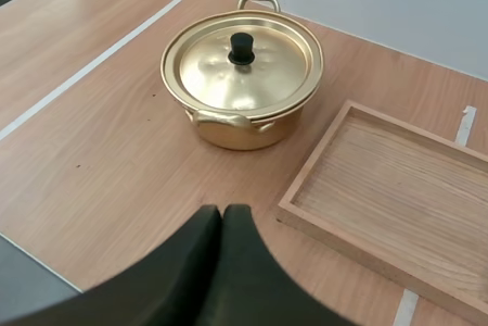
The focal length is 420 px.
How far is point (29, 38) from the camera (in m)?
0.579
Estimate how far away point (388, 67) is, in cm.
55.5
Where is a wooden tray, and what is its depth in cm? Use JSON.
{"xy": [410, 202], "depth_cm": 40.4}
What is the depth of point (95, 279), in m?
0.355
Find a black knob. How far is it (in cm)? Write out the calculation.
Position in the image: (241, 54)
Edges: (241, 33), (241, 64)
Apparent size = 64 - 33 = 31 px
Physical size ≈ 3.2 cm
Distance = focal length · physical size / apparent size = 420 · 3.2 / 31 = 43.4 cm
